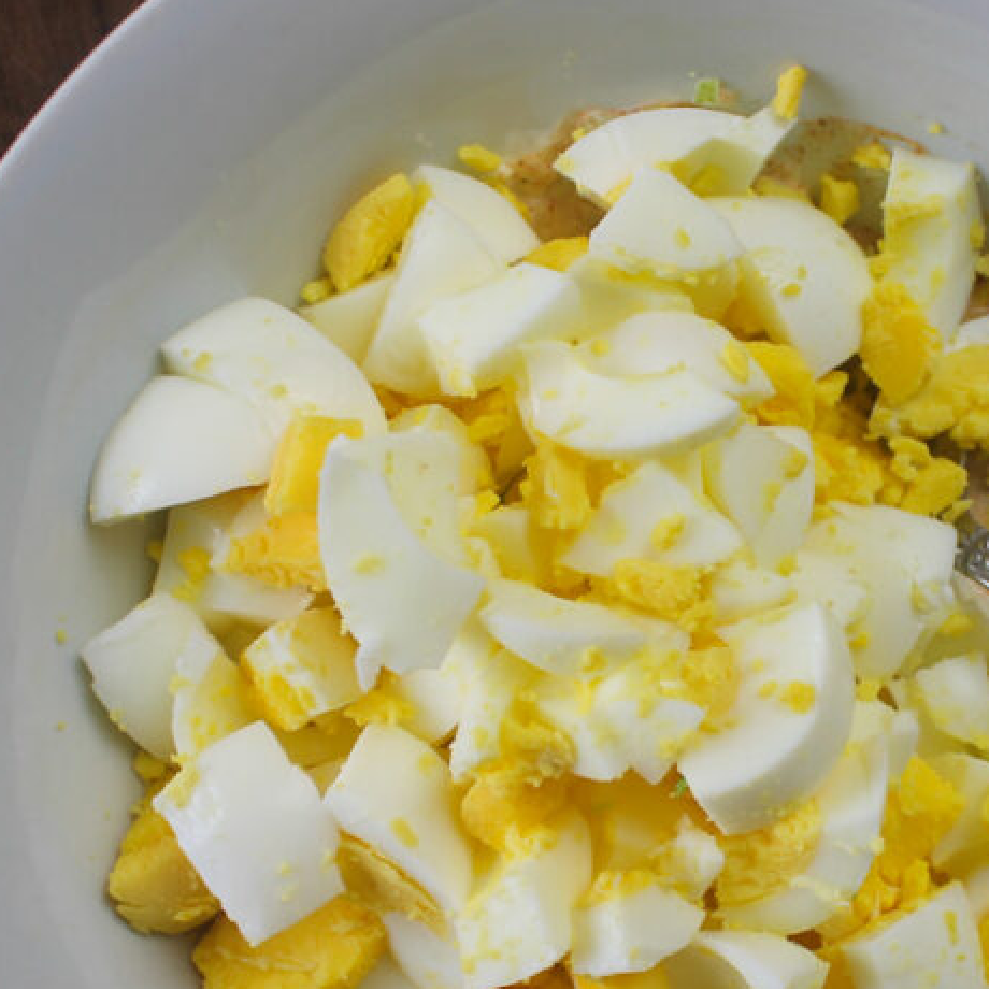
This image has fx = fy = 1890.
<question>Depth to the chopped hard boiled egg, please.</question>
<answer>247 millimetres</answer>
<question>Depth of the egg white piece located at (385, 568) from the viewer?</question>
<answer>240 millimetres</answer>
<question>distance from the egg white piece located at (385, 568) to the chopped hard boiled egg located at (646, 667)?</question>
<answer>36 millimetres</answer>
